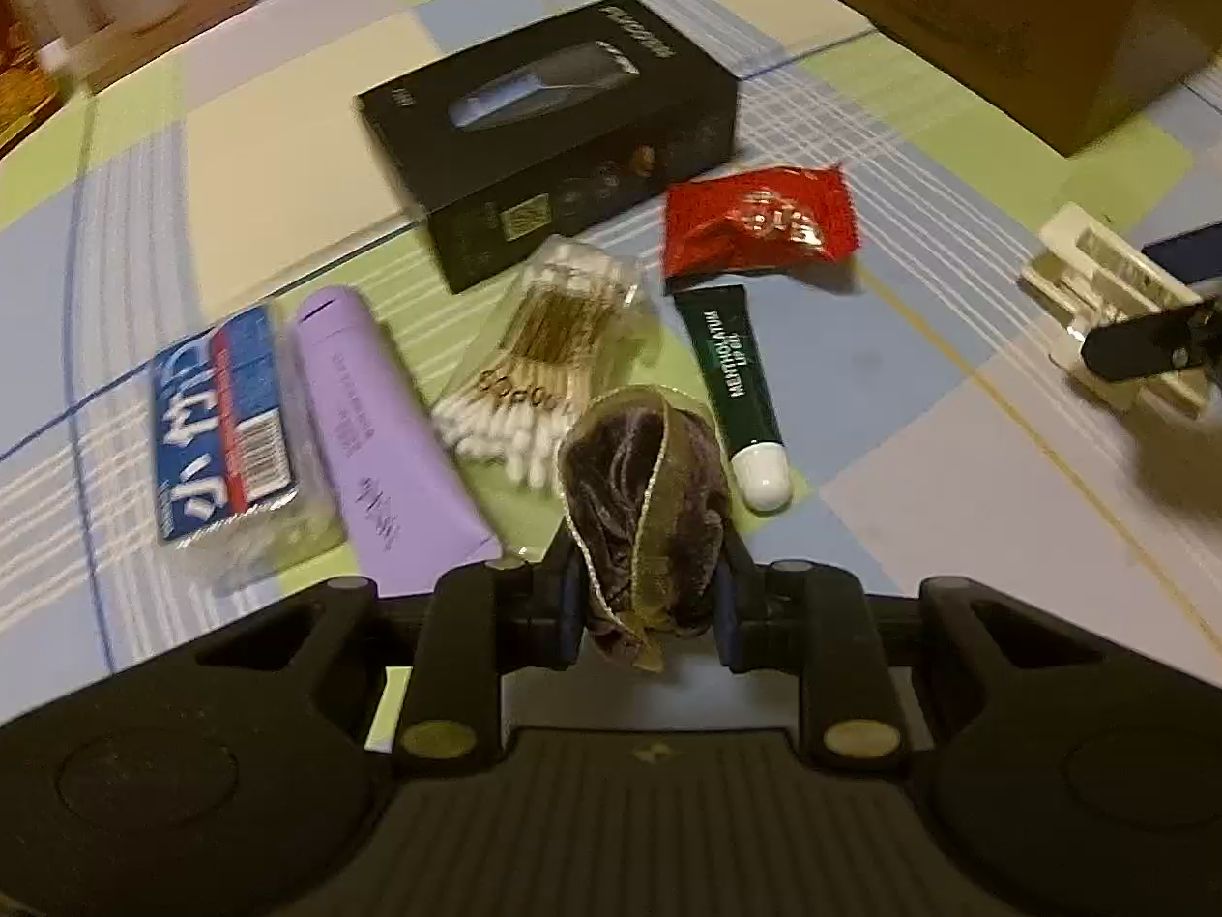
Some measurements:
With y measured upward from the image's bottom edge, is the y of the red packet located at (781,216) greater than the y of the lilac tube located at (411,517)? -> Yes
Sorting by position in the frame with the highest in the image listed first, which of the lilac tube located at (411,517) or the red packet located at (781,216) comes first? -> The red packet
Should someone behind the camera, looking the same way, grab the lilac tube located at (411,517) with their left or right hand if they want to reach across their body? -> Right
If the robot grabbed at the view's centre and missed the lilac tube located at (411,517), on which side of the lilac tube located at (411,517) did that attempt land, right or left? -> Right
